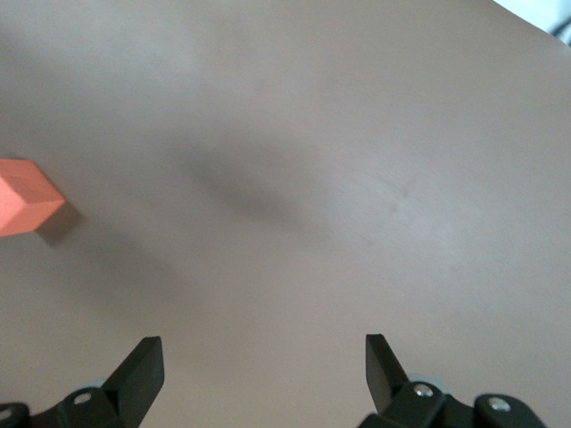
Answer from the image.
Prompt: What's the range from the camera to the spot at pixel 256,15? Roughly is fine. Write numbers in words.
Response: Three hundred sixty-four millimetres.

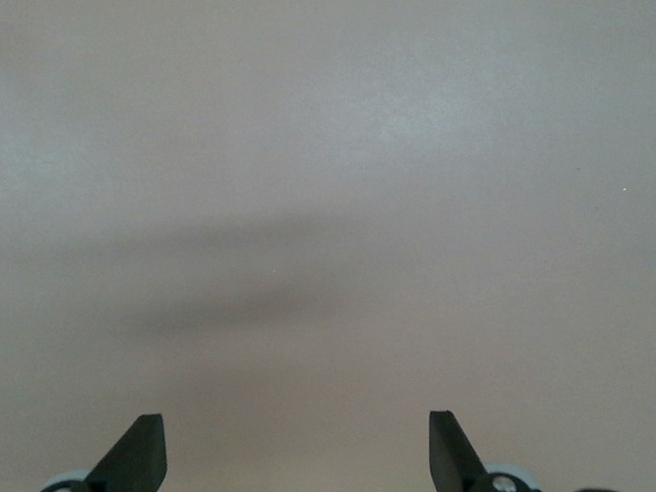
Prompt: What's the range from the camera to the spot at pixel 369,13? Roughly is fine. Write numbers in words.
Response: Five hundred thirty-nine millimetres.

